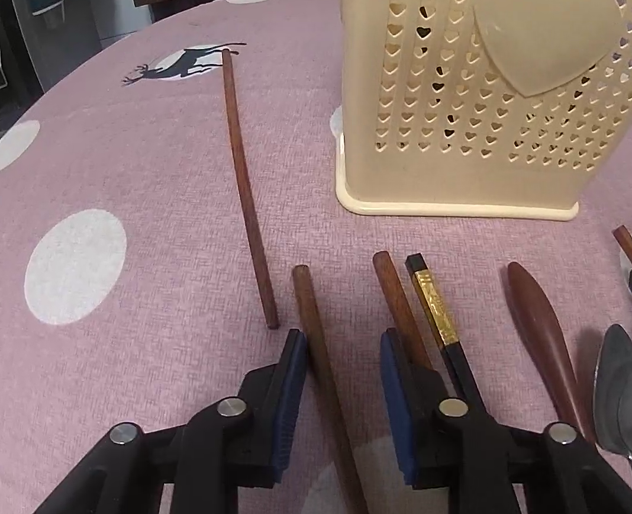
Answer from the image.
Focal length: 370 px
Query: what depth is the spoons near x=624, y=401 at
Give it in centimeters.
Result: Close to 9.2 cm.
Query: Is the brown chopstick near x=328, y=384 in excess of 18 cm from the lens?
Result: No
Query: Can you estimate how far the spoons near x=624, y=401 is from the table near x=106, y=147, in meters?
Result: ~0.310 m
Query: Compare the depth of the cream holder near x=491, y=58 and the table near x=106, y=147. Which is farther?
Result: the table
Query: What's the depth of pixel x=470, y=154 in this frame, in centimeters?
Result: Its depth is about 13.4 cm.
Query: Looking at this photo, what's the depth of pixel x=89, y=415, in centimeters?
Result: 11.5 cm or so.
